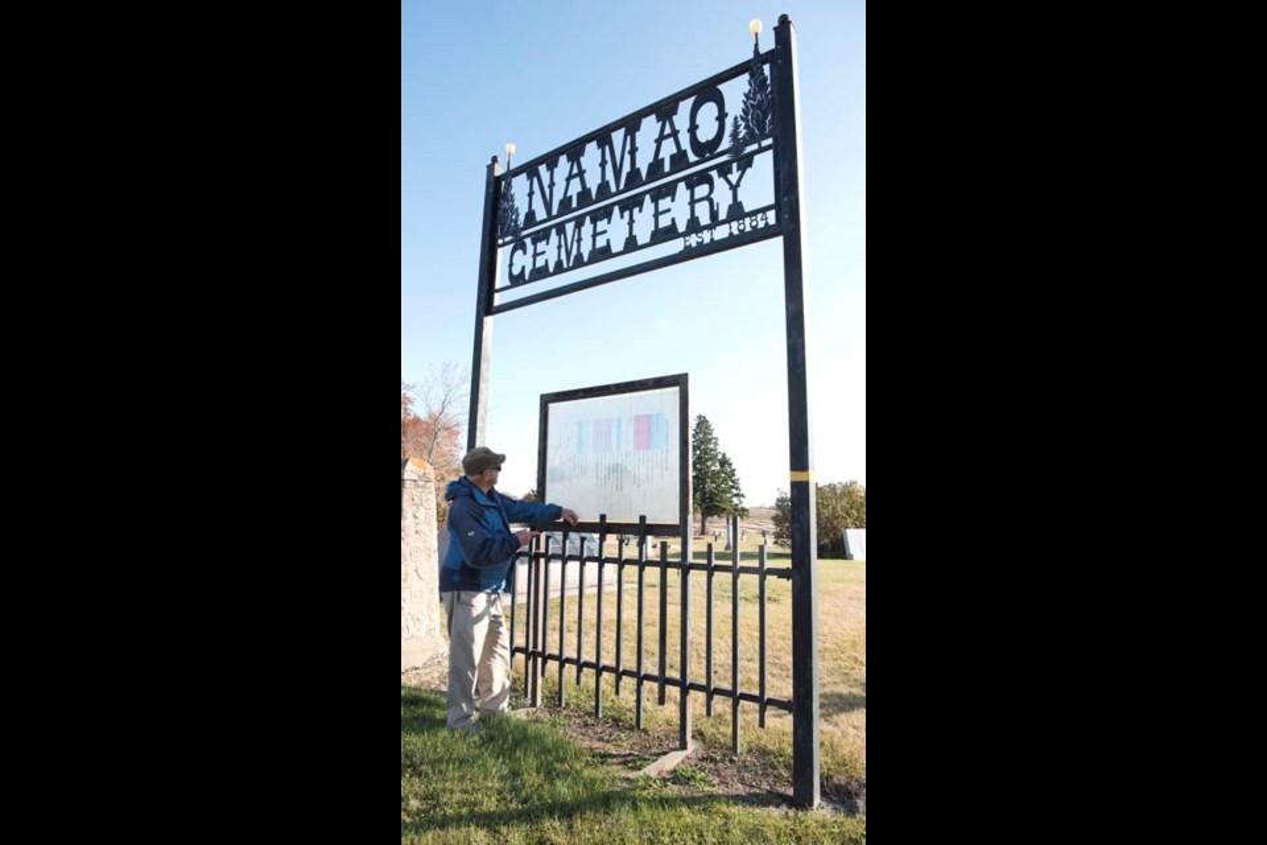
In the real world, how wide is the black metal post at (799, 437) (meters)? 0.09 meters
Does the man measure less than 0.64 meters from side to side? Yep
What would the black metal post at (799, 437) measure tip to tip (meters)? 3.69 meters
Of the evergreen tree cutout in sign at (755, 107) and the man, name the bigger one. The man
